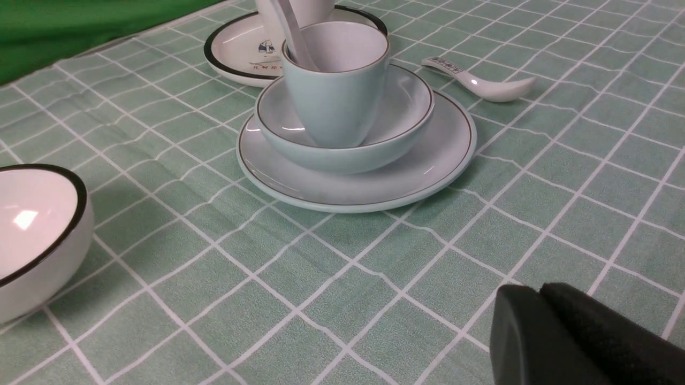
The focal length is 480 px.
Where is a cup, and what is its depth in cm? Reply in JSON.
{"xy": [336, 92], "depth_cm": 30.9}
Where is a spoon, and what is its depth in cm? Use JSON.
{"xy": [495, 91], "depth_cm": 41.9}
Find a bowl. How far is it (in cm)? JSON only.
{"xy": [46, 209], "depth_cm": 29.9}
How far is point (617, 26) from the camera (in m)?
0.53
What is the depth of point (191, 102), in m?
0.46
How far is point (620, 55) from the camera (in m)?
0.48
